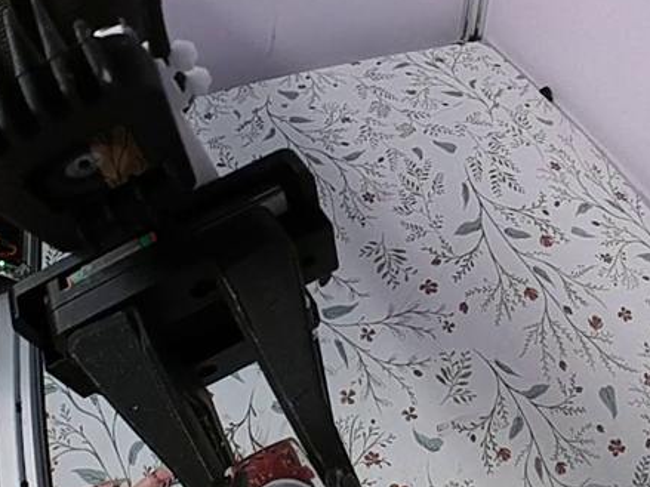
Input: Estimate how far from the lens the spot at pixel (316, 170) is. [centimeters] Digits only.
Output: 57.8
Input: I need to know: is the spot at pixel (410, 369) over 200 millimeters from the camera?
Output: yes
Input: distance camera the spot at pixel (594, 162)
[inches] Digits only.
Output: 23.4
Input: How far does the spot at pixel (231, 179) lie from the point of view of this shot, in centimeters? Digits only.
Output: 14.6
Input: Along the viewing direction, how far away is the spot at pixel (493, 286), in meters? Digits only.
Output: 0.480
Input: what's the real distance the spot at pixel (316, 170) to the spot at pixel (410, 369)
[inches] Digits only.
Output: 10.2
